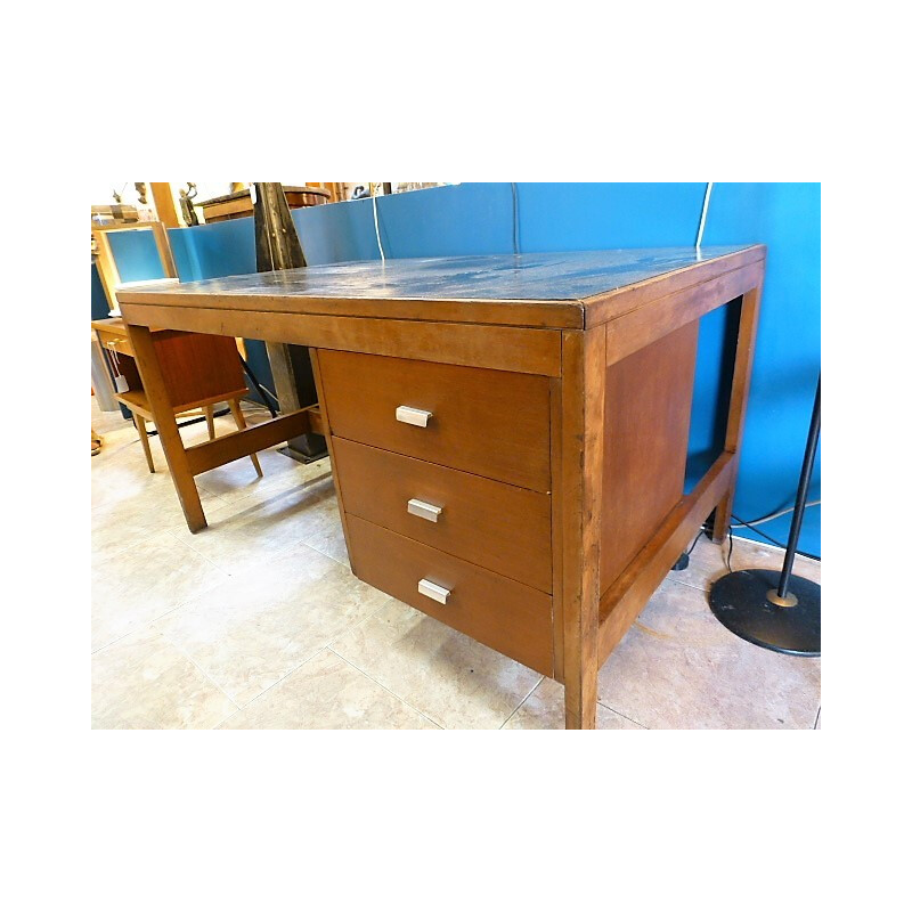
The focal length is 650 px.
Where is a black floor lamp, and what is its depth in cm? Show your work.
Location: (775, 592)
Edges: (764, 646), (819, 377)
Apparent span = sqrt((819 - 764)^2 + (646 - 377)^2) = 275 px
Actual span ≈ 71.3 cm
Depth = focal length * actual span / apparent span = 650 * 71.3 / 275 = 168.5 cm
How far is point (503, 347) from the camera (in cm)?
107.5
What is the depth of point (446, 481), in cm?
129.0
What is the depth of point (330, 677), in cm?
162.6
